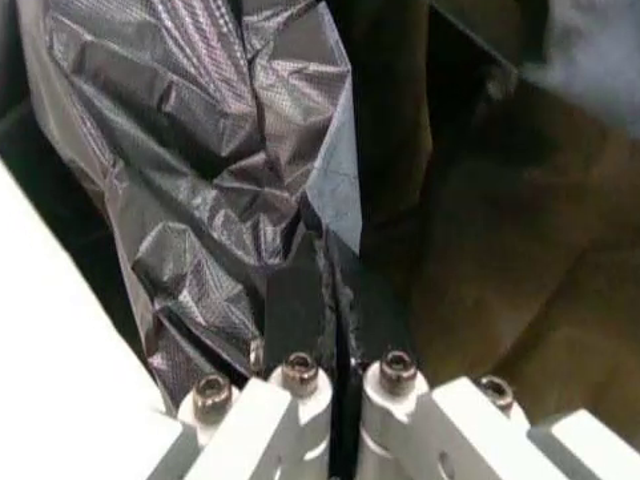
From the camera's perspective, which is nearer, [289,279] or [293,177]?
[289,279]

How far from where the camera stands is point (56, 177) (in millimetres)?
203

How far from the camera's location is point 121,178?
0.139 m

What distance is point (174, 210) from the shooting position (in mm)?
137

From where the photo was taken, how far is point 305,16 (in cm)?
14.8

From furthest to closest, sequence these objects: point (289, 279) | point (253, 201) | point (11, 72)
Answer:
point (11, 72) > point (253, 201) > point (289, 279)

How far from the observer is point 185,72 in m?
0.141

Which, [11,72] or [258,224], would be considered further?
[11,72]

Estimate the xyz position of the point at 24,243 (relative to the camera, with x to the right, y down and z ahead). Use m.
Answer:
(-0.188, 0.002, 0.260)

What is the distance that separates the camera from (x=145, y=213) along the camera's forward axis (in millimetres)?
136

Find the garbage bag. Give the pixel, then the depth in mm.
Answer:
(194, 161), 143 mm

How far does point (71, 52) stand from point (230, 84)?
0.057m

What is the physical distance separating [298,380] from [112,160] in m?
0.094

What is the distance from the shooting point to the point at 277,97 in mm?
141

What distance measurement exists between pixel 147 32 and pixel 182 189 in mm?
42

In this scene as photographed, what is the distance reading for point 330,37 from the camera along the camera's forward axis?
147 mm

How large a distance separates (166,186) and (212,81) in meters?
0.030

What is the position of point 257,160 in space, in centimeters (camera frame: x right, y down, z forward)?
(-2.0, -2.0, 14.1)
